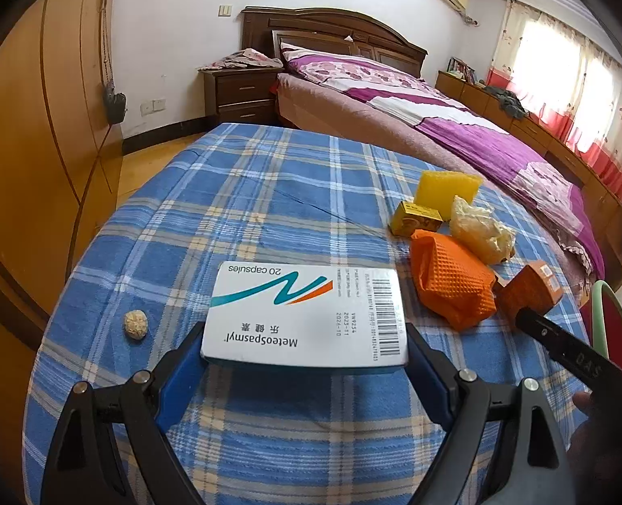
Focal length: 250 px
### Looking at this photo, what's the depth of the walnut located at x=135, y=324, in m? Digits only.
0.115

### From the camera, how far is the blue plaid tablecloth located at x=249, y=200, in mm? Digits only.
215

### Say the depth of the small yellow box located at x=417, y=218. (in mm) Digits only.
196

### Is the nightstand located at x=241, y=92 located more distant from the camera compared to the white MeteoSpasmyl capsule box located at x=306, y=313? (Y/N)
Y

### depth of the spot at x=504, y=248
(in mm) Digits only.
165

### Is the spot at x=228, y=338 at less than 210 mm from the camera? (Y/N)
Y

